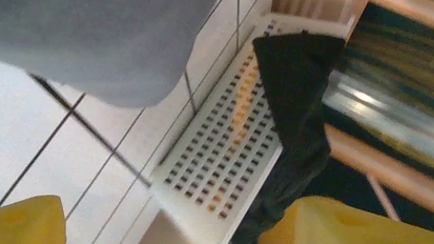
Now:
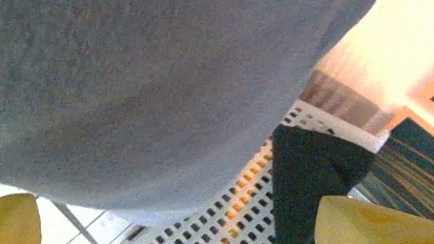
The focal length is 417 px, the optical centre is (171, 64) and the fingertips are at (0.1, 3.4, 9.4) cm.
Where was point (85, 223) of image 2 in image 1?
[114, 143]
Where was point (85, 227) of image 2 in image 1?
[115, 148]
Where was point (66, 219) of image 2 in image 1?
[92, 137]
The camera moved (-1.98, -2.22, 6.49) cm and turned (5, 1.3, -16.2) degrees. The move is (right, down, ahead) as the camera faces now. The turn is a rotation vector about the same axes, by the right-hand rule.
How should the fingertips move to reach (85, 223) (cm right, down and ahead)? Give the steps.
In image 1: (114, 143)
Lens distortion: small
Corrected for the turn = (114, 143) rotated by (-5, -1.3, 16.2) degrees = (78, 160)
Parallax in y = 160 − 223 = -63 px
Pixels from centre = 160 − 64 = 96 px
Depth = (focal length × move down − pixels from centre × move ahead) / parallax = (417 × (-2.22) − 96 × 6.49) / (-63) = (-925.74 − 623.04) / (-63) = -1548.78 / (-63) = 24.6 cm
Right of the camera = (x − centre x) × depth / focal length = (85 − 171) × 24.6 / 417 = -5.1 cm
Down from the camera = (y − centre y) × depth / focal length = (223 − 64) × 24.6 / 417 = 9.4 cm
Offset = (right, down, depth) − fingertips = (-5.1, 9.4, 24.6) − (0.1, 3.4, 9.4) = (-5.2, 6.0, 15.2) cm
Is that point where the fingertips would close? no
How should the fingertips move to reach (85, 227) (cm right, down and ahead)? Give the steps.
In image 1: (115, 148)
Lens distortion: small
Corrected for the turn = (115, 148) rotated by (-5, -1.3, 16.2) degrees = (77, 166)
Parallax in y = 166 − 227 = -61 px
Pixels from centre = 166 − 64 = 102 px
Depth = (focal length × move down − pixels from centre × move ahead) / parallax = (417 × (-2.22) − 102 × 6.49) / (-61) = (-925.74 − 661.98) / (-61) = -1587.72 / (-61) = 26.0 cm
Right of the camera = (x − centre x) × depth / focal length = (85 − 171) × 26.0 / 417 = -5.4 cm
Down from the camera = (y − centre y) × depth / focal length = (227 − 64) × 26.0 / 417 = 10.2 cm
Offset = (right, down, depth) − fingertips = (-5.4, 10.2, 26.0) − (0.1, 3.4, 9.4) = (-5.5, 6.8, 16.6) cm
Is that point where the fingertips would close? no
